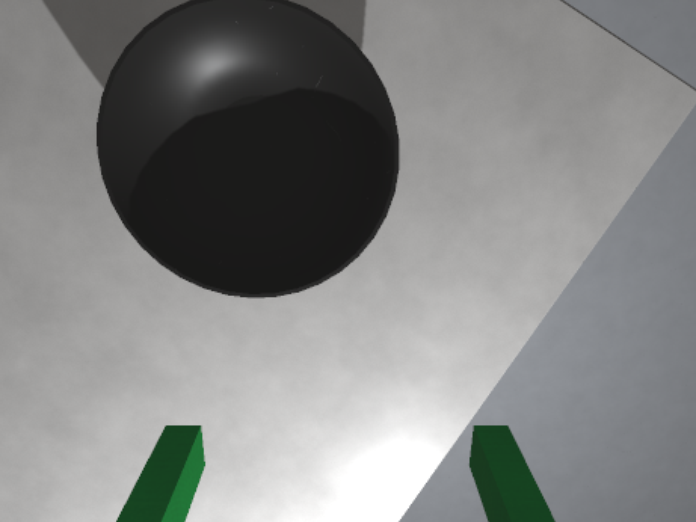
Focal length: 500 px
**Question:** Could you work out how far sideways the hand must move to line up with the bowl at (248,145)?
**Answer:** left by 0.068 m

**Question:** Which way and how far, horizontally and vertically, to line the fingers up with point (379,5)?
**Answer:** right by 0.029 m; up by 0.150 m

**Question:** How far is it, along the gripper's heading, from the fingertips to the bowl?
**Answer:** 0.262 m

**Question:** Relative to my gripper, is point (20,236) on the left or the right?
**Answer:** left

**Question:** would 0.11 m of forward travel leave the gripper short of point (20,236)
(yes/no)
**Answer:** yes

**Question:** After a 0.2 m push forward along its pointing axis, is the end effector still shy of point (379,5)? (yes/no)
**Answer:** yes

